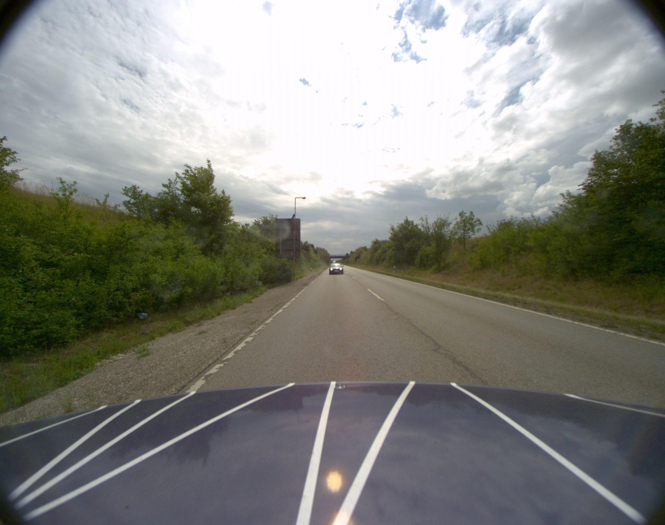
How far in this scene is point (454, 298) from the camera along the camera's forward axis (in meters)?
9.83

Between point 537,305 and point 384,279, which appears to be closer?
point 537,305

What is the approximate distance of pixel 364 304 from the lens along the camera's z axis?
9.07 m

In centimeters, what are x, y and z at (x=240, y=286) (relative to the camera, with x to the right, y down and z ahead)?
(-507, 117, 1272)

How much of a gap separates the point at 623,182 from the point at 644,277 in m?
3.52

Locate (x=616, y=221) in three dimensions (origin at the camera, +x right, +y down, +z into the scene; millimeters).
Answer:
(10510, -1612, 8687)

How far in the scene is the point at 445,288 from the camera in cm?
1363

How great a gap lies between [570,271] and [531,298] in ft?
6.61

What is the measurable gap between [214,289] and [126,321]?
379 cm

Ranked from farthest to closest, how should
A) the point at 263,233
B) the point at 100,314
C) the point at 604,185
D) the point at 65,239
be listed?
1. the point at 263,233
2. the point at 604,185
3. the point at 65,239
4. the point at 100,314

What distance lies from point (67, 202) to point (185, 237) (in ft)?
15.6

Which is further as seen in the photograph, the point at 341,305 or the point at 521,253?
the point at 521,253

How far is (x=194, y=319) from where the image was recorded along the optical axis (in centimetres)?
775

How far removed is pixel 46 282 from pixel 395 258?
123ft

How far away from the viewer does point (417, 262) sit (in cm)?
2815

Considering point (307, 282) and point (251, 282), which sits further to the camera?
point (307, 282)

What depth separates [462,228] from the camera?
23.6 metres

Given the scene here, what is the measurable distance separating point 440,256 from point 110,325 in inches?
928

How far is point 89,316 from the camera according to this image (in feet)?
18.0

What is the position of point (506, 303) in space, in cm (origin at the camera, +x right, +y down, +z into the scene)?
(659, 146, 892)

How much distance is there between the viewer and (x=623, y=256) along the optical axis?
8.49 m

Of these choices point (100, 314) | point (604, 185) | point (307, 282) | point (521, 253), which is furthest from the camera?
point (307, 282)

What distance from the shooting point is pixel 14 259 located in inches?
186
